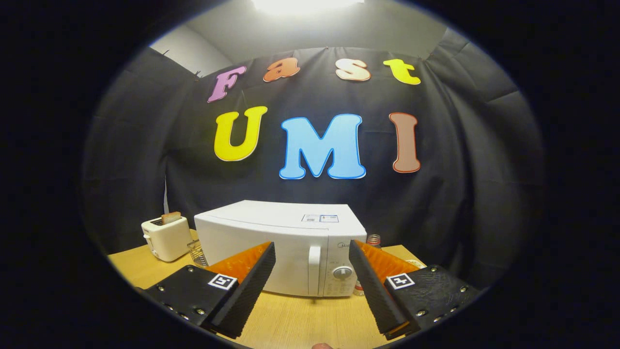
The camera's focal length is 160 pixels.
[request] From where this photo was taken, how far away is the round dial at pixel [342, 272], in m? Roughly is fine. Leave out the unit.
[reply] 0.27
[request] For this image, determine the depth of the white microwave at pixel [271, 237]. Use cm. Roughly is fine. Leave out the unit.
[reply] 27
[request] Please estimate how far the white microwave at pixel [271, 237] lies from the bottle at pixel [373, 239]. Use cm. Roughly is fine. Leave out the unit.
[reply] 20
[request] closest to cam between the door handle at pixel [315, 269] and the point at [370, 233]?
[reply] door handle at pixel [315, 269]
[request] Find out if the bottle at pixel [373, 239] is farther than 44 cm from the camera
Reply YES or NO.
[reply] NO
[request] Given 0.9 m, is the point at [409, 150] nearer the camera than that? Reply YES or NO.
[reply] YES
